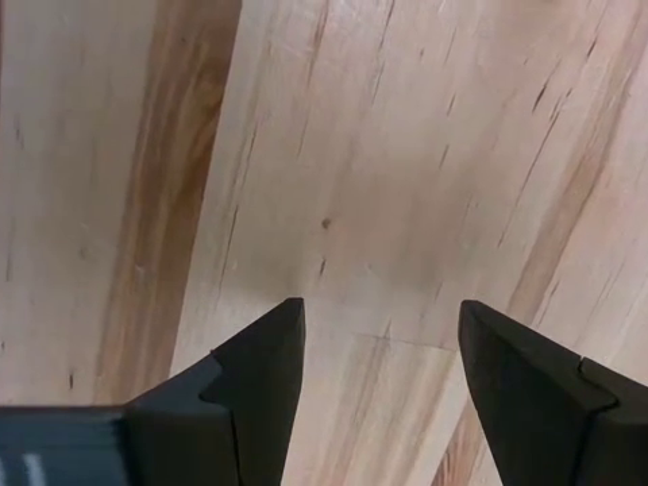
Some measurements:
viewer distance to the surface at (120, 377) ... 5 in
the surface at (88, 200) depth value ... 4 in
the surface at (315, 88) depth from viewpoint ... 4 in
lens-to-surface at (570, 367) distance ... 3 in
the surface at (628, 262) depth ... 5 in
